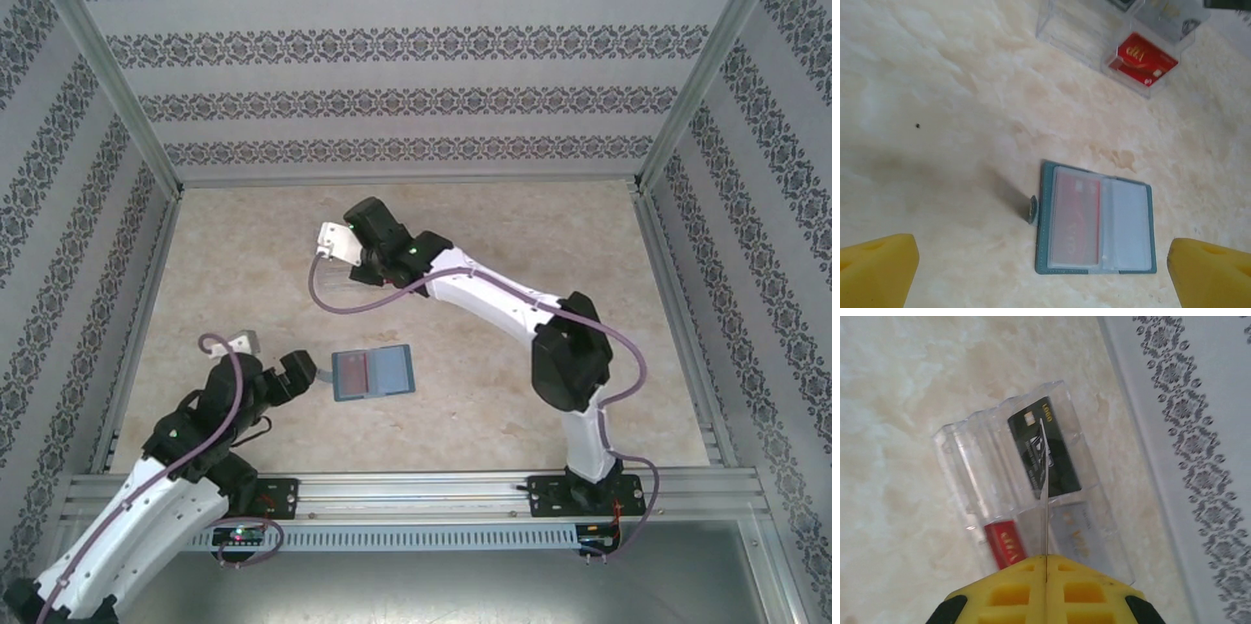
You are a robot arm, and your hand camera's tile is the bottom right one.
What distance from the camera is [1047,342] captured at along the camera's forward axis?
1.167ft

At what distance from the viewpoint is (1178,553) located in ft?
1.467

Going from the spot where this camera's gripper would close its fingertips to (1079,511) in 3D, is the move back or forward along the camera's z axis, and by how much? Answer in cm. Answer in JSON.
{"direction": "forward", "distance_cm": 14.3}

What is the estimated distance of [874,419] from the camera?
0.739 ft

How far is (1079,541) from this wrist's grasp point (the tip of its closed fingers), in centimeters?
15.5

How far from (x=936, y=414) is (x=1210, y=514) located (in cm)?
42.9

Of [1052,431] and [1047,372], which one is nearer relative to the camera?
[1052,431]

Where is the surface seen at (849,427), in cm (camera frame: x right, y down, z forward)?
(-16.8, -3.9, 21.4)

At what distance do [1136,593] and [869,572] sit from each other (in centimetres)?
22.6

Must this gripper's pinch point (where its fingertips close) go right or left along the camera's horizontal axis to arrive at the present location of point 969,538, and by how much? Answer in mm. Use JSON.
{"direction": "left", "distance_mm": 77}

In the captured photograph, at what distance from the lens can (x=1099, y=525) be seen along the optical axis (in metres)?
0.353

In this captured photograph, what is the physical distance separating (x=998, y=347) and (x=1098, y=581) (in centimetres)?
31.0

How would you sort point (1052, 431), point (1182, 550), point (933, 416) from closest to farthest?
point (1052, 431)
point (933, 416)
point (1182, 550)

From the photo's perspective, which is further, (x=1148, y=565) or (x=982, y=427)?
(x=1148, y=565)

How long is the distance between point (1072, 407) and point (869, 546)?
0.285m

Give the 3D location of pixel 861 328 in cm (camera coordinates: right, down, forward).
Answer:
(-17.0, -13.3, 23.1)

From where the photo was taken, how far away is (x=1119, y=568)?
362 millimetres

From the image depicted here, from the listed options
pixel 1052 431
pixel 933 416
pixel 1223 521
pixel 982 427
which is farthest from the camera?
pixel 1223 521

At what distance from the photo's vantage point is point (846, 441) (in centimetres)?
21.1

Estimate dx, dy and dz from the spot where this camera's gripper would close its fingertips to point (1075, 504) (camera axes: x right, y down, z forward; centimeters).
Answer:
(2.8, -0.5, 14.2)

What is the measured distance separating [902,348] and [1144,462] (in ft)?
1.243

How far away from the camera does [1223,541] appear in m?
0.404

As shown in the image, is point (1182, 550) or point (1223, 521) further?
point (1182, 550)

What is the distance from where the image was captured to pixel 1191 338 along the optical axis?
14.38 inches

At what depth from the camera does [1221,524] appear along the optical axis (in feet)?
1.310

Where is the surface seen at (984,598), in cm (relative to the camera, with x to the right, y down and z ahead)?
(-1.6, 3.2, 6.4)

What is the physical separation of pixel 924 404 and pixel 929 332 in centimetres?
8.2
